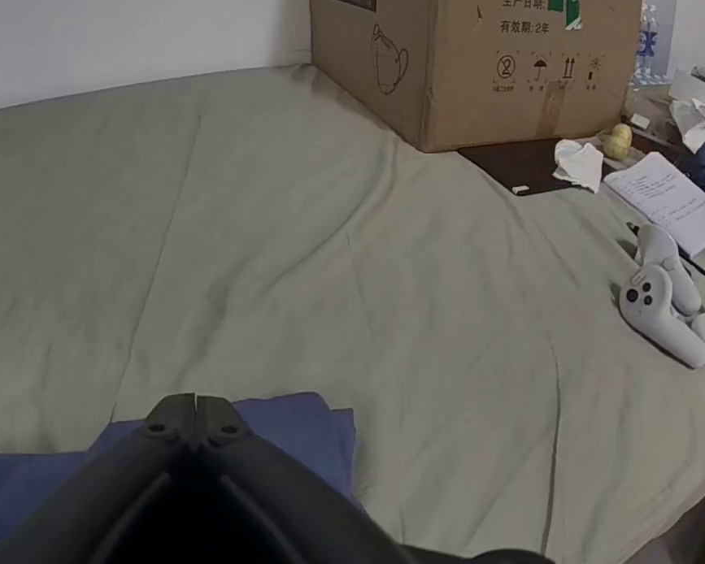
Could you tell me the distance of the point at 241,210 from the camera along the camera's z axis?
0.564 m

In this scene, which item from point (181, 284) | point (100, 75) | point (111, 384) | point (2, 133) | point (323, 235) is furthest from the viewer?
point (100, 75)

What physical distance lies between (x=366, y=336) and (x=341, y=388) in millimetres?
63

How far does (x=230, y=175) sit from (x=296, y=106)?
0.316m

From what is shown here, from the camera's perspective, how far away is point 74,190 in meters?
0.566

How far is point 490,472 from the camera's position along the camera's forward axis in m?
0.339

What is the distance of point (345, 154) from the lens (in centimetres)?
70.7

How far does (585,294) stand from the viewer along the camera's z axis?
0.503m

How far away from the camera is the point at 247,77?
101.5 centimetres

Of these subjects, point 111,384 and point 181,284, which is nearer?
point 111,384

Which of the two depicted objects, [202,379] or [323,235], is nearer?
[202,379]

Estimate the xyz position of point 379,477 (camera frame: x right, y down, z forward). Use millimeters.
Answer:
(27, 141, 328)

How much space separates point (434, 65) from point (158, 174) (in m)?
0.453

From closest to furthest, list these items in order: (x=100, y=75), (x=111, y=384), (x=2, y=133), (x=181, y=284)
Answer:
(x=111, y=384) < (x=181, y=284) < (x=2, y=133) < (x=100, y=75)

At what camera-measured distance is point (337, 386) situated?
38.4cm

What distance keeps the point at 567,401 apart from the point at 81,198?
24.77 inches

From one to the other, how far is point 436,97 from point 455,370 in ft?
1.496

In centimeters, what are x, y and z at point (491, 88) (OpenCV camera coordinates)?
(24.7, -30.0, 71.8)

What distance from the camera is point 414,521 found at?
305 mm

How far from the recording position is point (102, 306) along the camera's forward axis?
0.409m

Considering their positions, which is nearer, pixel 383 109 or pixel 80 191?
pixel 80 191

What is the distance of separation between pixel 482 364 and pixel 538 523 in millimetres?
153

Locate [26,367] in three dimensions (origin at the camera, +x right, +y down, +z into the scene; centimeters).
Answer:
(-27.9, 8.8, 33.6)
